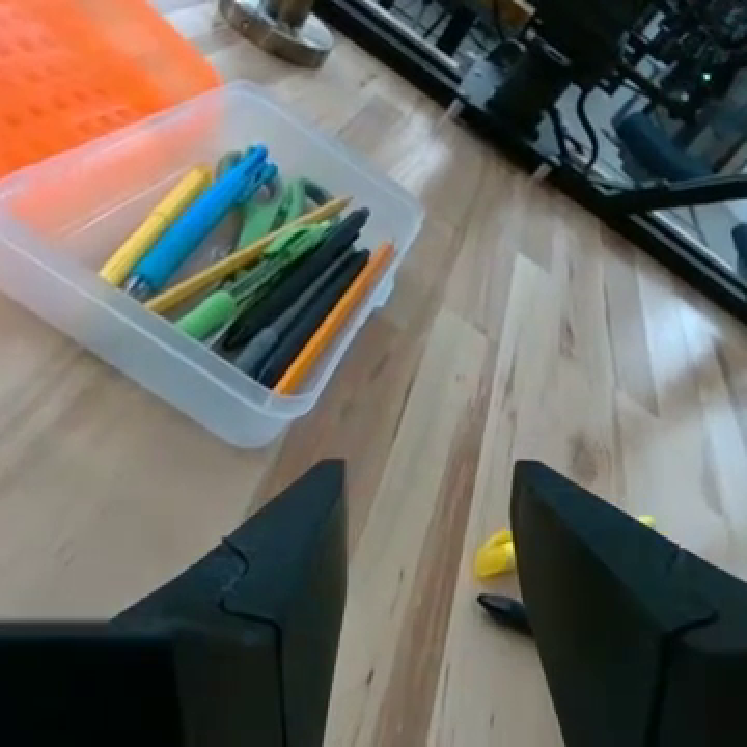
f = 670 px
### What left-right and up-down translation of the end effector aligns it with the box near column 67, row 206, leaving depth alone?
Left: 13.7 centimetres; up: 2.9 centimetres.

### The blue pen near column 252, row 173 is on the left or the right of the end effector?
Left.

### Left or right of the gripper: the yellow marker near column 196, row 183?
Left.

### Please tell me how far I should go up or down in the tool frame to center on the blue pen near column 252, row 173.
Up: 3.7 centimetres.

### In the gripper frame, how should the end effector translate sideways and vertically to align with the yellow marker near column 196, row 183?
Left: 10.1 centimetres; up: 3.3 centimetres.

